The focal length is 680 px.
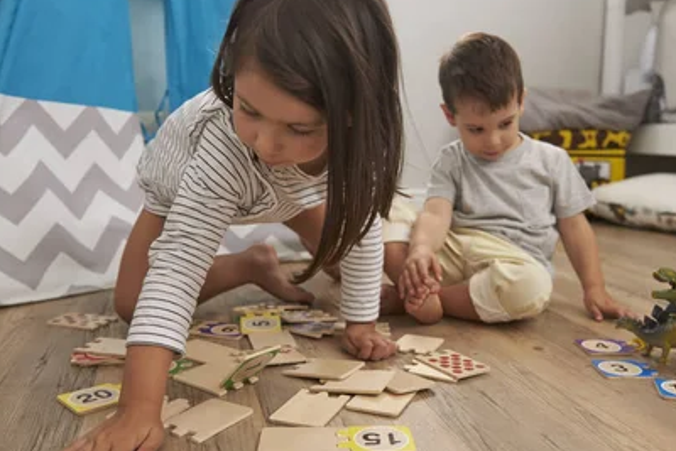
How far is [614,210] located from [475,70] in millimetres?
1204

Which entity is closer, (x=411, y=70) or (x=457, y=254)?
(x=457, y=254)

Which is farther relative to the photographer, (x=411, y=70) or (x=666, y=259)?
(x=411, y=70)

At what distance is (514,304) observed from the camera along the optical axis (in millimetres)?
1026

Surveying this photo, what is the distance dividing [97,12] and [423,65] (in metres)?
1.20

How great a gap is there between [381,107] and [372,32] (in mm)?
71

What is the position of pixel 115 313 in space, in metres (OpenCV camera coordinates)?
(-0.35, 0.14, 1.10)

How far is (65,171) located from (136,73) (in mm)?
421

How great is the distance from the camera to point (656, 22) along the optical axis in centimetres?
227

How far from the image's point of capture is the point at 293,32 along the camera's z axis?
61 centimetres

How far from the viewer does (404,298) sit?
1.01 meters

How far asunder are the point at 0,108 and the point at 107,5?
12.7 inches

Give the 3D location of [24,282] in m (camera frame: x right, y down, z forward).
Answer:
(-0.52, 0.10, 1.18)

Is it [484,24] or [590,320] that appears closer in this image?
[590,320]

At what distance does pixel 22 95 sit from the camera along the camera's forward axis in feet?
4.12

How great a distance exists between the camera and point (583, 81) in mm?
2454

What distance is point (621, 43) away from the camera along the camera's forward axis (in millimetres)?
2349

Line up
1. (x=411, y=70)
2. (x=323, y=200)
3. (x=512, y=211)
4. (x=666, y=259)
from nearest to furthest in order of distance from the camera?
(x=323, y=200) → (x=512, y=211) → (x=666, y=259) → (x=411, y=70)

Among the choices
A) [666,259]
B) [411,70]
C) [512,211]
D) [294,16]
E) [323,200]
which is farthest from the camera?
[411,70]

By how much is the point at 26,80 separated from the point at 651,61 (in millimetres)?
1923

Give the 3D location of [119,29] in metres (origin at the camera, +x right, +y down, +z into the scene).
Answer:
(-0.44, -0.40, 1.41)

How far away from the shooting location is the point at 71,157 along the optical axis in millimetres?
1316

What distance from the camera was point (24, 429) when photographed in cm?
68
